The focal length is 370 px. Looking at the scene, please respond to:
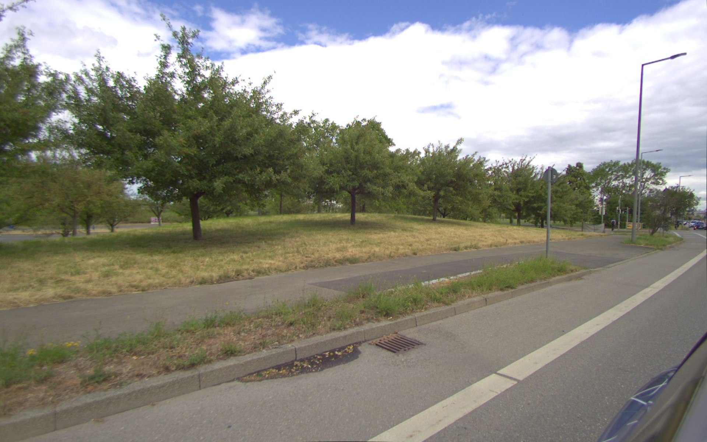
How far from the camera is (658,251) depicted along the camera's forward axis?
1741 centimetres

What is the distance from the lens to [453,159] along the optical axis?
22822mm

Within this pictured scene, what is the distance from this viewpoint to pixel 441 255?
12.6m

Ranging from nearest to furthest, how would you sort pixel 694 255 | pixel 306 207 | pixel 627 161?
pixel 694 255 < pixel 306 207 < pixel 627 161

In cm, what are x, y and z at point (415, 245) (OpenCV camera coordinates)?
(252, 103, 1383)

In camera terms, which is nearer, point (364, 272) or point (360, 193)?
point (364, 272)

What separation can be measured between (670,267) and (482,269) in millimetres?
7625

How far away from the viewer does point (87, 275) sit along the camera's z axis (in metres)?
7.18

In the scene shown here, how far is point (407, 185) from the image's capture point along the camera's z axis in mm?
17617

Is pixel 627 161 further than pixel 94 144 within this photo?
Yes

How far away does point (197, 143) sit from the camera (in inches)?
418

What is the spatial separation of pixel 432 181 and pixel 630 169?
66951mm

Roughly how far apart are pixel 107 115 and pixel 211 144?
2.55 metres

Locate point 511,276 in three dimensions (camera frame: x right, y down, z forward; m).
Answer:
(3.40, 1.20, 7.64)

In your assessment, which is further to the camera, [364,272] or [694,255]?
[694,255]

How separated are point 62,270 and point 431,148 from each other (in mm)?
21950

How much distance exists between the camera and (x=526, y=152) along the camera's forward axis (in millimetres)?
35021

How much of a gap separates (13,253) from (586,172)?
74.2 metres

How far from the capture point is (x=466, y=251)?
13918mm

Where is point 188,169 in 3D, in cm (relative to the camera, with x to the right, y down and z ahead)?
(-422, -119, 960)

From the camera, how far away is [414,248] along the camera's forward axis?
13194 mm

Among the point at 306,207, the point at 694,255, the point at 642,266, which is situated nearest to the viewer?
the point at 642,266

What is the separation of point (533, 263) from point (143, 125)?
10.7 metres
